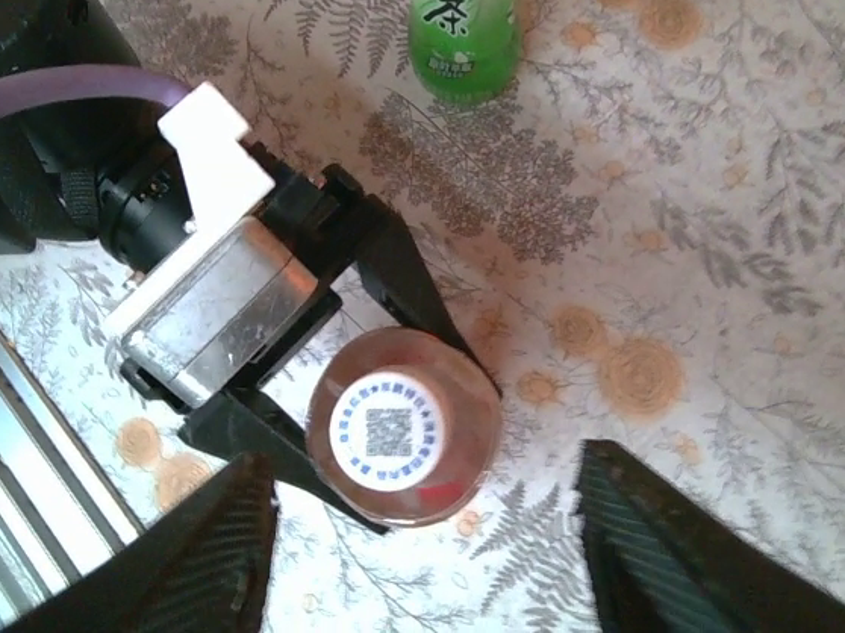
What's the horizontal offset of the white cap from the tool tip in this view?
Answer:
That's 1.0 centimeters to the left.
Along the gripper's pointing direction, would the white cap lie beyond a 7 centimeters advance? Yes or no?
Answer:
No.
